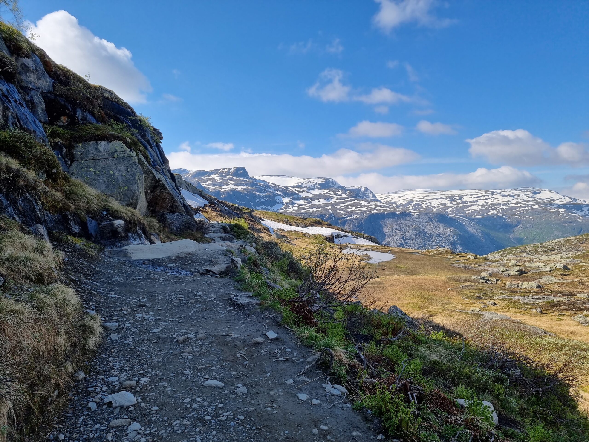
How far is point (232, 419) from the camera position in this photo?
423 centimetres

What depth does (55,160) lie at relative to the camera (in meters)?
12.9

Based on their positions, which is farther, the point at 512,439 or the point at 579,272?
the point at 579,272

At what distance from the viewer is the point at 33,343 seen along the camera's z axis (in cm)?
449

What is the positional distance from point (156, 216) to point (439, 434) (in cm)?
2158

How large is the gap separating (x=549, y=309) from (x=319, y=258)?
42190 mm

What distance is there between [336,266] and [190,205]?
40915 millimetres

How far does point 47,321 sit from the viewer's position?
509 cm

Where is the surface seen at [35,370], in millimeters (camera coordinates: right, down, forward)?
(-3873, 2231, 4117)

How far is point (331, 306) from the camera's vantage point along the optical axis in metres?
8.29

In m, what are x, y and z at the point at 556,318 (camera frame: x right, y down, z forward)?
(29.34, 10.91, 30.89)

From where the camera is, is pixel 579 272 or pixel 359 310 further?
pixel 579 272

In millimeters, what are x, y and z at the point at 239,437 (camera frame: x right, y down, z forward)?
(-788, 3077, 3930)

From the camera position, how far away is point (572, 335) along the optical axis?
25672mm

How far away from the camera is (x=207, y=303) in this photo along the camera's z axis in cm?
891

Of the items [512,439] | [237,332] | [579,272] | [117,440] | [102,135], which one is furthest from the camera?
[579,272]

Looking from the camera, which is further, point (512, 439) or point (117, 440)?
point (512, 439)

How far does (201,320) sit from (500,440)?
680 centimetres

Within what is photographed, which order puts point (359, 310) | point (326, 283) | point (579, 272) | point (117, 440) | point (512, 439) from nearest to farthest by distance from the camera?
point (117, 440) < point (512, 439) < point (326, 283) < point (359, 310) < point (579, 272)

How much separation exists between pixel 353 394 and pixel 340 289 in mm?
3842

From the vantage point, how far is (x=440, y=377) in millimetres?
7238

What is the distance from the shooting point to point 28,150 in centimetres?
1150

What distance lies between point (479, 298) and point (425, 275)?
20.7m
